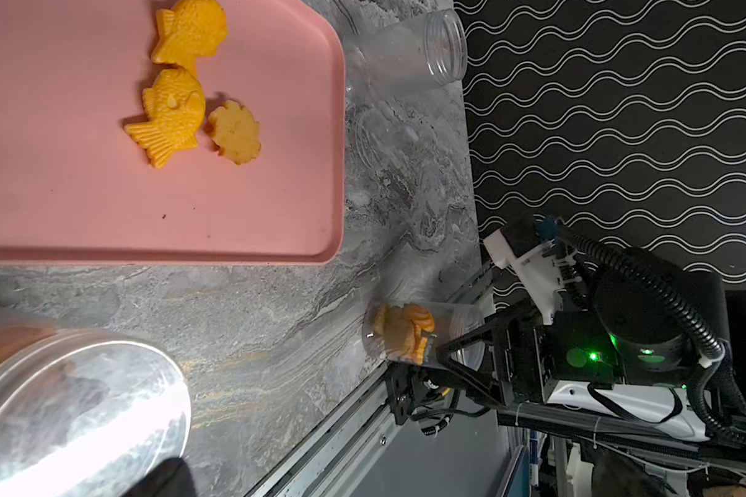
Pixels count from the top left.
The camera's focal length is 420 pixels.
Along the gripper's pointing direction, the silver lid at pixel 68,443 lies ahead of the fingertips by 2.5 cm.
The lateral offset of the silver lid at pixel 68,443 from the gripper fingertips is 9.9 cm to the left.
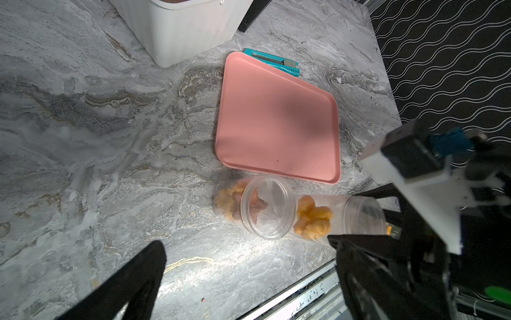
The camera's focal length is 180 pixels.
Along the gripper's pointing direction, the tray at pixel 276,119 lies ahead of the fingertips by 30.4 cm.
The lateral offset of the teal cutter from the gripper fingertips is 4.7 cm to the right.
